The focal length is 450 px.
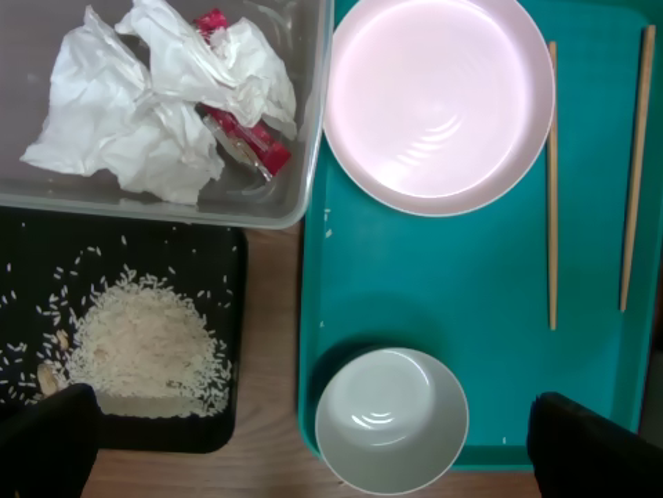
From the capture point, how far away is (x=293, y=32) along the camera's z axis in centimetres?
34.5

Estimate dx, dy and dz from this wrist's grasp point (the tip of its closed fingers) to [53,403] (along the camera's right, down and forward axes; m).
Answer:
(-0.046, -0.006, -0.016)

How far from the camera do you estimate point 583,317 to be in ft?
1.33

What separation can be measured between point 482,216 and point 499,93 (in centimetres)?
10.1

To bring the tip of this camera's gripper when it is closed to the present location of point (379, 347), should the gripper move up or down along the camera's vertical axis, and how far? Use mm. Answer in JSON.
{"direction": "down", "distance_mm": 48}

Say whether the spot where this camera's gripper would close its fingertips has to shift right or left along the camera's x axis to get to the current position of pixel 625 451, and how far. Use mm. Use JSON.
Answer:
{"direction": "right", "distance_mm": 49}

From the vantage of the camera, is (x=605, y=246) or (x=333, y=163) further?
(x=605, y=246)

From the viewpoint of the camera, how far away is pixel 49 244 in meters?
0.35

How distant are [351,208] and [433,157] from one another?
7.9cm

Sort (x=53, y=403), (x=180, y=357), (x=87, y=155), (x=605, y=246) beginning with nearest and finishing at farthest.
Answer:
(x=53, y=403) → (x=87, y=155) → (x=180, y=357) → (x=605, y=246)

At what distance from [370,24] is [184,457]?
391 millimetres

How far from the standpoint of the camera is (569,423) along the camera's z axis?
0.272ft

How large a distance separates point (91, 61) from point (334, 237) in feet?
0.75

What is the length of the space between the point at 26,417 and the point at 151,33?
29.2 centimetres

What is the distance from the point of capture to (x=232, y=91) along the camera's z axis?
32.1 cm

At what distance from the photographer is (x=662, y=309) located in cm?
41.1

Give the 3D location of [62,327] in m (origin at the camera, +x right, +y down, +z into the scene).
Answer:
(-0.221, 0.064, 0.360)

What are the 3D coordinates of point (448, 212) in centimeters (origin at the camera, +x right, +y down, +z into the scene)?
(9.5, -3.0, 37.0)

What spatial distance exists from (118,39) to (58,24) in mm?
54

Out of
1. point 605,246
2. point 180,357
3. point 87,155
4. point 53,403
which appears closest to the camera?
point 53,403

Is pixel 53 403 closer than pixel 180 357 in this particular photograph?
Yes

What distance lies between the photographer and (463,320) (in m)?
0.40

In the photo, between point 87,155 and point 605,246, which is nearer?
point 87,155

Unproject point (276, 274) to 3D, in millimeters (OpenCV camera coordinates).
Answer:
(-46, 21, 375)

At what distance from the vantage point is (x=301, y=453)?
39.4 cm

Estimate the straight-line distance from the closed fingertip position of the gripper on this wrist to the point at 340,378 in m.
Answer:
0.30

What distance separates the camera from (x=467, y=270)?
0.39 metres
